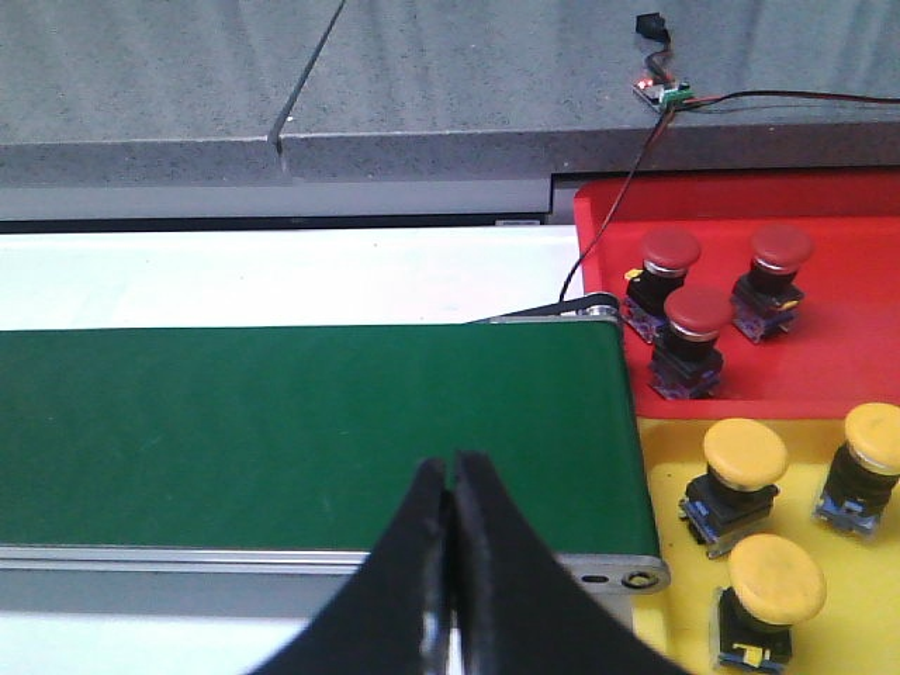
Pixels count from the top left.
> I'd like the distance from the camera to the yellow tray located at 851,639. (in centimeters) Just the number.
33.4
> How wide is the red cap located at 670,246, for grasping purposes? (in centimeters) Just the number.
3.6
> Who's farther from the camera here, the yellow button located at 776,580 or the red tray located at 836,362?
red tray
